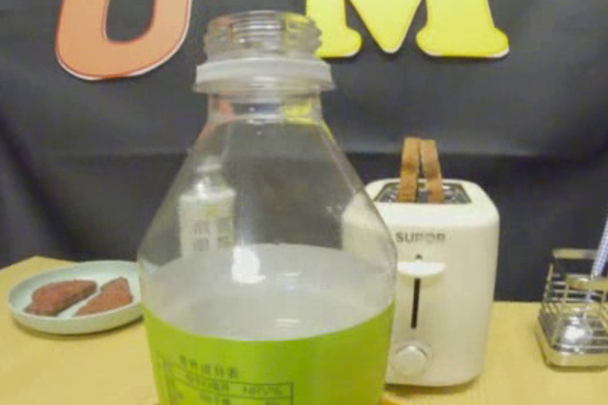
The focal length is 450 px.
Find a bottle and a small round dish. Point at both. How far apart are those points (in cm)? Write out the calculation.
Bottle: pixel (267, 292), depth: about 9.3 cm
Small round dish: pixel (99, 271), depth: about 62.9 cm
Difference across the image: about 26.6 cm
Depth difference = 62.9 - 9.3 = 53.6 cm
Straight-line distance = sqrt(difference across the image^2 + depth difference^2) = sqrt(26.6^2 + 53.6^2) = 59.8 cm
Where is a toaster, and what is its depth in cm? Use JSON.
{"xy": [447, 233], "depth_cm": 33.5}
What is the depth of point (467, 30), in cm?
55.2
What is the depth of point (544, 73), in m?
0.525
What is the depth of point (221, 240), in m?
0.096
